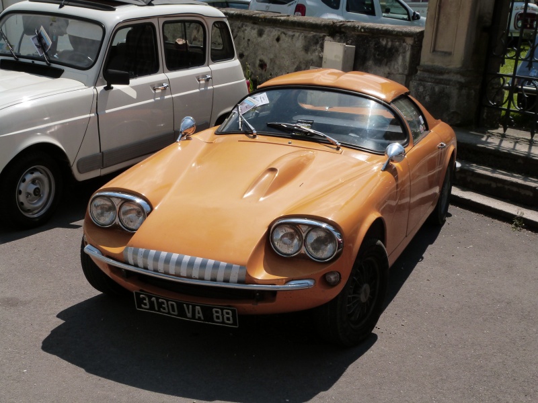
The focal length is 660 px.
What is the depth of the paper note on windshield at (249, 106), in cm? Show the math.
Edges: (240, 109), (256, 100)
Physical size ≈ 14.3 cm
Size in the image = √((256 − 240)² + (109 − 100)²) = 18 px
Distance = focal length × physical size ÷ size in the image = 660 × 14.3 ÷ 18 = 524.3 cm
